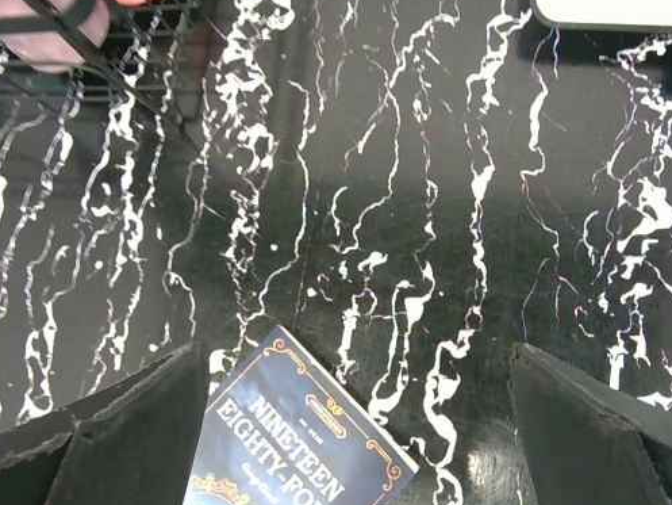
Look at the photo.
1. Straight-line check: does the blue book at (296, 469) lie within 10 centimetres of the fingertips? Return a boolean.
false
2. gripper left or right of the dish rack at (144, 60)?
right
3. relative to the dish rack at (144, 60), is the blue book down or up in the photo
down
